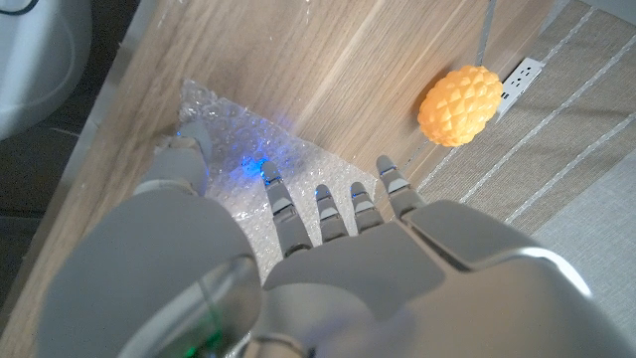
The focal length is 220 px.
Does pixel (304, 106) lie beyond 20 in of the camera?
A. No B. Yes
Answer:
A. No
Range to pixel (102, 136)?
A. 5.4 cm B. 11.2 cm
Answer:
B. 11.2 cm
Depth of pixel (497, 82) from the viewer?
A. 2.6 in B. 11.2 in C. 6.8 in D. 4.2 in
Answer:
B. 11.2 in
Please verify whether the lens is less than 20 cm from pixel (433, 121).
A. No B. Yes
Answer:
A. No
